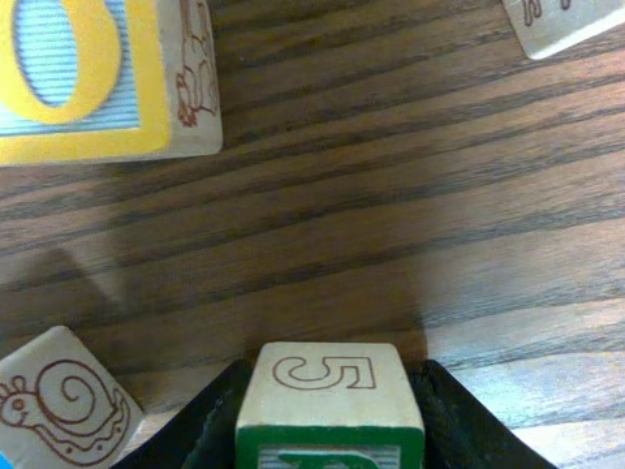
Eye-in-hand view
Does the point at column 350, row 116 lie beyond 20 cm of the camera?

no

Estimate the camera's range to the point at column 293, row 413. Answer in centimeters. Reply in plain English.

Looks like 6.9 cm.

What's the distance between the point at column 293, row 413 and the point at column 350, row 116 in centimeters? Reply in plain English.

5.7 cm

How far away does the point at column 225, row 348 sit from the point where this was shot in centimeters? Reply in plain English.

Approximately 9.6 cm.

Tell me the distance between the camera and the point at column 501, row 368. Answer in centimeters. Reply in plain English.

Close to 9.5 cm.

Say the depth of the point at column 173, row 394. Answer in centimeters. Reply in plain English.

9.8 cm or so.

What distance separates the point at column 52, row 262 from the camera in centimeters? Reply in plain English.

Its depth is about 9.3 cm.

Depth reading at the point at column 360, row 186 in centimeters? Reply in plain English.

Close to 8.8 cm.

